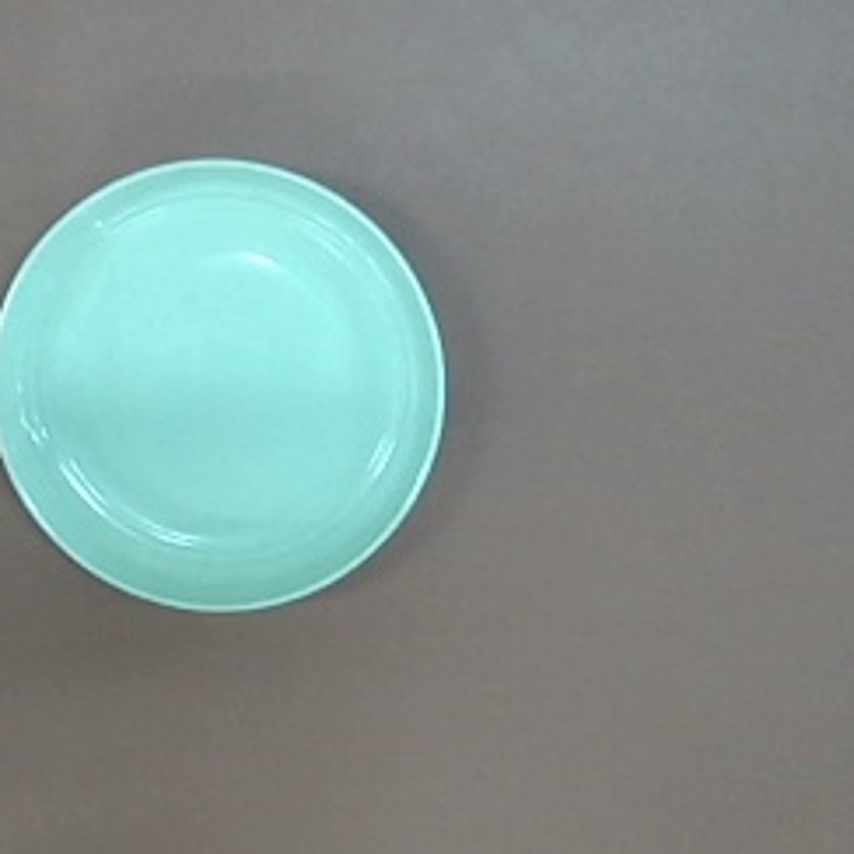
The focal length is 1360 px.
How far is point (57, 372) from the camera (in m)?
0.610
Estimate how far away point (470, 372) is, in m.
0.612
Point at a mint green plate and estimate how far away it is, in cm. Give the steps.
Position in the image: (215, 337)
Endpoints: (217, 162), (217, 607)
Apparent span = 607 - 162 = 445 px
True span: about 19.7 cm
Distance from the camera = focal length * true span / apparent span = 1360 * 19.7 / 445 = 60.2 cm
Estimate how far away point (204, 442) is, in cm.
61.6
